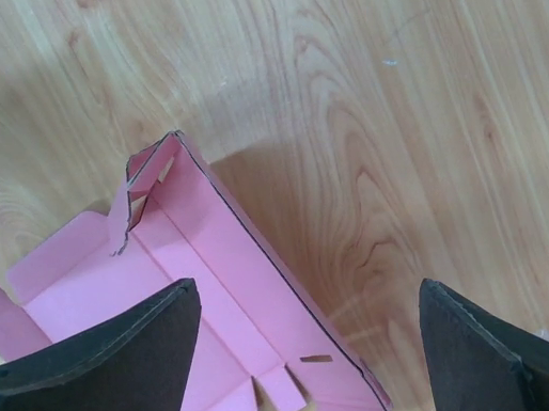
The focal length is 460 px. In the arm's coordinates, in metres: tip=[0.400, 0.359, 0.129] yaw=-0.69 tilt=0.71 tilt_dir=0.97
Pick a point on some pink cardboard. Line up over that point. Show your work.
Pink cardboard: pixel (175, 232)
Spot straight below the gripper: (314, 233)
Gap right in the picture ≈ -0.080 m
Gap up in the picture ≈ 0.001 m
Picture right, in the arm's axes = (cos(yaw), sin(yaw)) = (cos(-0.69), sin(-0.69)) = (0.771, -0.637)
Picture up, in the arm's axes = (-sin(yaw), cos(yaw)) = (0.637, 0.771)
Move = gap right * picture right + gap up * picture up = -0.080 * (0.771, -0.637) + 0.001 * (0.637, 0.771) = (-0.061, 0.052) m
New position = tip + move = (0.400, 0.359) + (-0.061, 0.052) = (0.339, 0.411) m
Distance to move = sqrt((-0.061)^2 + 0.052^2) = 0.080 m
Lined up before moving (within 0.02 m)? 0.080 >= 0.02, so no
